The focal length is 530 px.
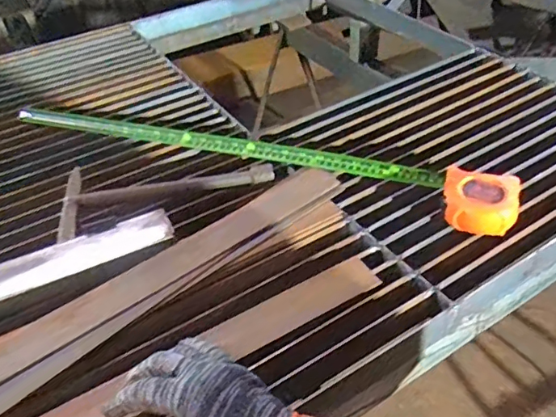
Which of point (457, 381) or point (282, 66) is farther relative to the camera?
point (282, 66)

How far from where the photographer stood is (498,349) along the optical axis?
178.0 centimetres

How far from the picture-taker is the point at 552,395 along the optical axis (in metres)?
1.653

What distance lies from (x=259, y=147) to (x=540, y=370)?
1456 millimetres

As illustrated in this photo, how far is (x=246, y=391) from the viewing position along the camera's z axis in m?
0.427

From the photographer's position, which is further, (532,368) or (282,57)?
(282,57)

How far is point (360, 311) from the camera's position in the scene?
0.556 meters

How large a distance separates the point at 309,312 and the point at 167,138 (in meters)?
0.379

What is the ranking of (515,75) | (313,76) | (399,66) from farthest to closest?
(313,76), (399,66), (515,75)

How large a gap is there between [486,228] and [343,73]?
52.34 inches

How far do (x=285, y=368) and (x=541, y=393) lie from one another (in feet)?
4.819

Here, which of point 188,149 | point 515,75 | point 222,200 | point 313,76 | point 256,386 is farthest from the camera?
point 313,76

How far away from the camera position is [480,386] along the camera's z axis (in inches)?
65.41

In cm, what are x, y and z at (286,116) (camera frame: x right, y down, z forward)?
(4.3, -46.2, 265.6)

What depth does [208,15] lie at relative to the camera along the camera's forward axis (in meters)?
1.237

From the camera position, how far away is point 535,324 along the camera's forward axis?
185.5cm

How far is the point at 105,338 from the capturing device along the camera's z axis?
1.736ft

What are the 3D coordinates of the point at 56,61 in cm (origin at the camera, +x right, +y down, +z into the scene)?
(-44.6, -29.6, 106.5)

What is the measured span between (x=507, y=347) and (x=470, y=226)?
1.369 meters

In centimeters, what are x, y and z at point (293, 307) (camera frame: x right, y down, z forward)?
(1.6, 10.2, 54.5)

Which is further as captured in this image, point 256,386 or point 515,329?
point 515,329

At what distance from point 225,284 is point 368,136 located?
0.526 m

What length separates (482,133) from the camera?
2.977ft
